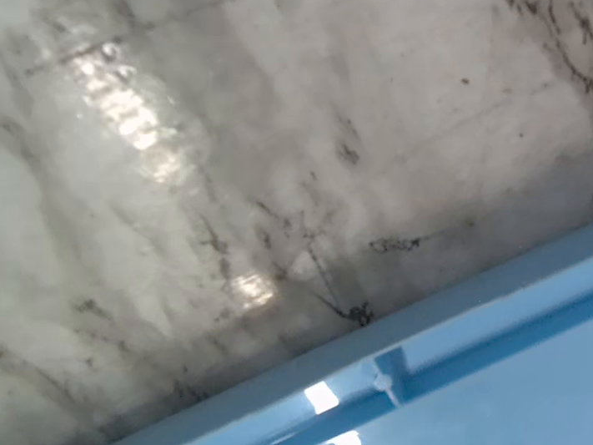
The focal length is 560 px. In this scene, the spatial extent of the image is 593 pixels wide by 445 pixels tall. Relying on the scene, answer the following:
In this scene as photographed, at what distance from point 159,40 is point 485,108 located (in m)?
0.06

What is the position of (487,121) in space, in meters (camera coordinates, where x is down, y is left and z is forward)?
(-0.019, -0.038, 0.107)

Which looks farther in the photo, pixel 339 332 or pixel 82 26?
pixel 339 332

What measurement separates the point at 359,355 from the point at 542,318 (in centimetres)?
4.2

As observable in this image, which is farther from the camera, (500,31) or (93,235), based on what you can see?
(93,235)

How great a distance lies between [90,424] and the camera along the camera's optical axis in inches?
5.74

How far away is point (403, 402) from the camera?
12.8 centimetres

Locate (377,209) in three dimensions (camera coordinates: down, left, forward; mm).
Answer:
(-2, -18, 117)

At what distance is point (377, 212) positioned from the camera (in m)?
0.12

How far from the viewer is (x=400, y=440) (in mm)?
135

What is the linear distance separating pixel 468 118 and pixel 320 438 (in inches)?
3.02

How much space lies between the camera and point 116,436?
0.15m

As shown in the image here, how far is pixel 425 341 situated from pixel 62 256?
74mm

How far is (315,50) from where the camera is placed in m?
0.11

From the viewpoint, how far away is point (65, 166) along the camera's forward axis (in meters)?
0.12

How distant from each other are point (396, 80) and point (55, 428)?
0.10m

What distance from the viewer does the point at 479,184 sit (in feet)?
0.37

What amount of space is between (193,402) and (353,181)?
62 mm

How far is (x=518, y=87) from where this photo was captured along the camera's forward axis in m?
0.10

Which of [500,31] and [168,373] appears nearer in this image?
[500,31]

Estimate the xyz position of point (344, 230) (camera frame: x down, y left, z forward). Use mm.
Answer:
(2, -11, 120)
